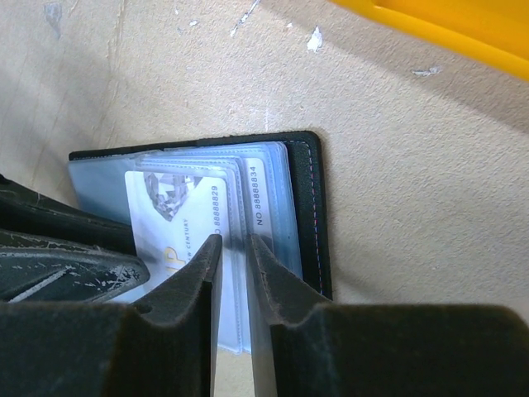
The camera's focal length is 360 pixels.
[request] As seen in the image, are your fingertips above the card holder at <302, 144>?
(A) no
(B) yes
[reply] (A)
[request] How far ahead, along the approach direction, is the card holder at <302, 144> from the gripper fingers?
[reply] 0.017 m
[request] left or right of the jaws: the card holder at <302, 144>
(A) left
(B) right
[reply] (B)
